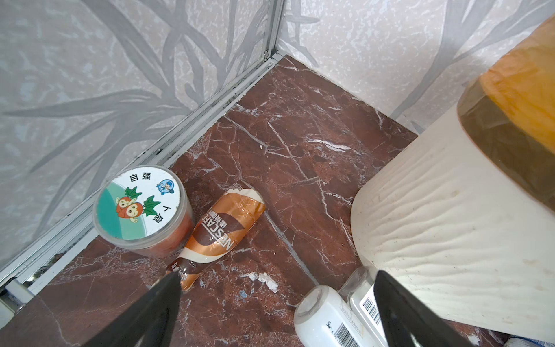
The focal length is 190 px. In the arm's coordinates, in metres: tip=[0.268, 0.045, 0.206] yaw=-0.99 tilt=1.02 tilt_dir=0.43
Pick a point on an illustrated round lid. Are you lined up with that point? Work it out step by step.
Illustrated round lid: pixel (137, 206)
Spot straight below the gripper: (238, 292)
Offset right in the image: about -0.116 m
Offset up in the image: about 0.070 m
Image right, in the arm's axes = (cos(yaw), sin(yaw)) = (cos(-0.99), sin(-0.99)) = (0.549, -0.836)
Image up, in the arm's axes = (-sin(yaw), cos(yaw)) = (0.836, 0.549)
Move = offset right * image right + offset up * image up = -0.116 * (0.549, -0.836) + 0.070 * (0.836, 0.549) = (-0.005, 0.135) m
Target = tip + move = (0.268, 0.045) + (-0.005, 0.135) = (0.263, 0.180) m
Length of the move = sqrt((-0.005)^2 + 0.135^2) = 0.135 m
Lined up (within 0.02 m)? 0.135 >= 0.02, so no
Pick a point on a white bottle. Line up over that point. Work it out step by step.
White bottle: pixel (328, 326)
Spot straight below the gripper: (238, 292)
Offset right in the image: about 0.091 m
Offset up in the image: about -0.030 m
Image right, in the arm's axes = (cos(yaw), sin(yaw)) = (cos(-0.99), sin(-0.99)) = (0.549, -0.836)
Image up, in the arm's axes = (-sin(yaw), cos(yaw)) = (0.836, 0.549)
Move = offset right * image right + offset up * image up = 0.091 * (0.549, -0.836) + (-0.030) * (0.836, 0.549) = (0.025, -0.093) m
Target = tip + move = (0.268, 0.045) + (0.025, -0.093) = (0.293, -0.048) m
Length of the move = sqrt(0.025^2 + (-0.093)^2) = 0.096 m
Lined up to begin with (within 0.02 m)? 0.096 >= 0.02, so no
